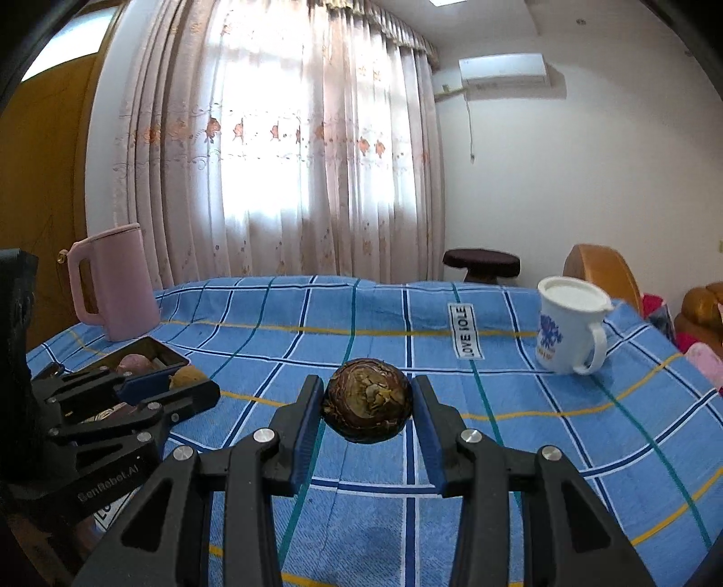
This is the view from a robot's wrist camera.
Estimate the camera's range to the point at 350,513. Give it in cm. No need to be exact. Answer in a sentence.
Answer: The distance from the camera to the point at 350,513 is 15 cm.
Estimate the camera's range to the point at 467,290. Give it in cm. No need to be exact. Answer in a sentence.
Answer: The distance from the camera to the point at 467,290 is 40 cm.
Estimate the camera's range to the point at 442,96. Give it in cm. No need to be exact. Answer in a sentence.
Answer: The distance from the camera to the point at 442,96 is 201 cm.
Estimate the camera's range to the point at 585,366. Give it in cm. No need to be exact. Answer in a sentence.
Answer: The distance from the camera to the point at 585,366 is 25 cm.
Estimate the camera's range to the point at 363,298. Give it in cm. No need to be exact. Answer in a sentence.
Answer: The distance from the camera to the point at 363,298 is 41 cm.
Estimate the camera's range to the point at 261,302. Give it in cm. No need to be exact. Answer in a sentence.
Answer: The distance from the camera to the point at 261,302 is 45 cm.
